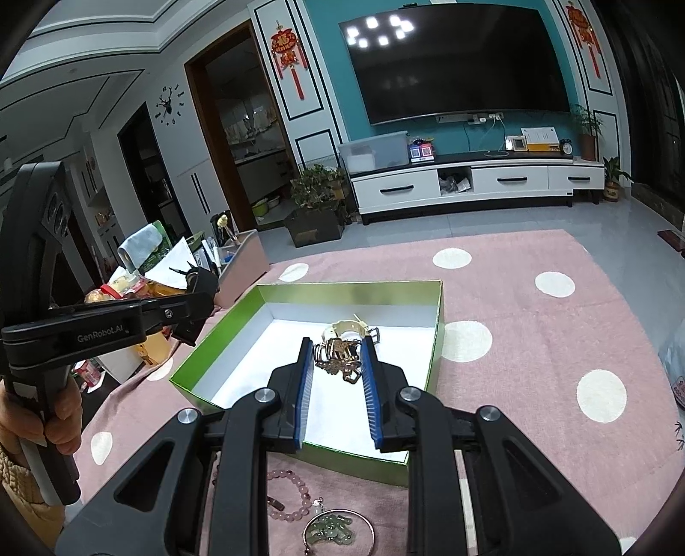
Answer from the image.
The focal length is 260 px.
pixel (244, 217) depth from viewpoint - 2720 mm
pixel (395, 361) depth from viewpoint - 290 mm
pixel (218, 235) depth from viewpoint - 569 mm
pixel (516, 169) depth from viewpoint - 1360 mm
